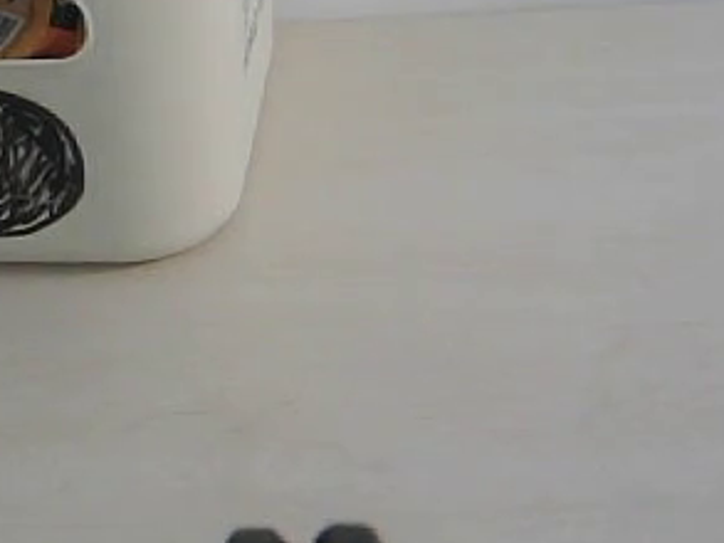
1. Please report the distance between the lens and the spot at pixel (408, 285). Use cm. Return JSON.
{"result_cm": 46.4}
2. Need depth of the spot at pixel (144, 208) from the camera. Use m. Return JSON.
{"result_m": 0.459}
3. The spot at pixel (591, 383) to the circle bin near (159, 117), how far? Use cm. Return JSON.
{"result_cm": 17.9}
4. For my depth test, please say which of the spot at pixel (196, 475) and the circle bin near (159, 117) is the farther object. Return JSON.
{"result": "circle bin near (159, 117)"}
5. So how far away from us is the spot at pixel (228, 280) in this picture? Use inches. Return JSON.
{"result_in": 18.4}
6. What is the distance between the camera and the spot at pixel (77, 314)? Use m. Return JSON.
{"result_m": 0.452}
